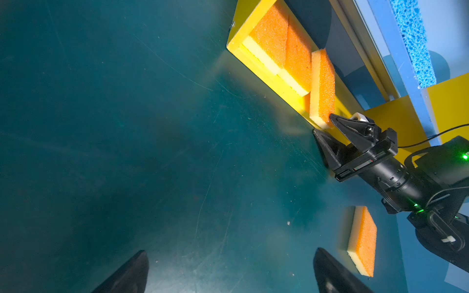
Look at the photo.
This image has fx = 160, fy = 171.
In the OpenGL convention, where the camera looks down the negative z axis, which object has the more negative z value, the orange sponge seen at [295, 73] or the blue sponge seen at [406, 9]?
1. the orange sponge 2. the blue sponge
1.
Which way should the blue sponge seen at [406, 9] slide to get closer to the centre of the photo, left or right?
1. right 2. left
2.
Suppose a depth sensor's output is colored so far things are bright and near things are dark. Which of the blue sponge seen at [406, 9] or the orange sponge seen at [295, 73] shows up darker?
1. the orange sponge 2. the blue sponge
2.
If a sideways scanning beam hits the blue sponge seen at [406, 9] after the orange sponge seen at [295, 73], is it travelling toward the left or right?
1. right 2. left
1.
